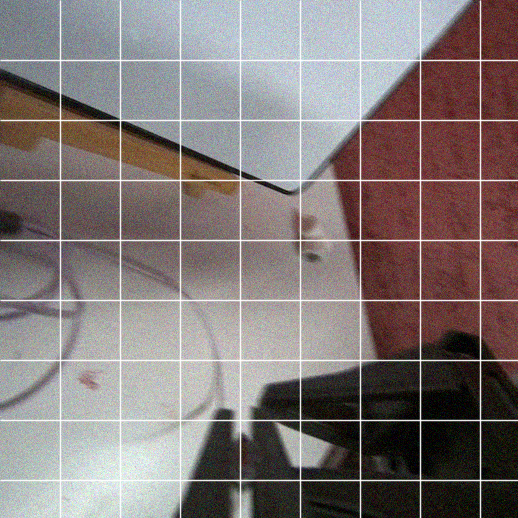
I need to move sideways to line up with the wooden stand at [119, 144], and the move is 8.8 centimeters left.
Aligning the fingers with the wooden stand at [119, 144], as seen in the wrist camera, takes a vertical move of 6.1 centimeters up.
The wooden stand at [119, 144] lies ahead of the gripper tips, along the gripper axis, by 15.7 centimeters.
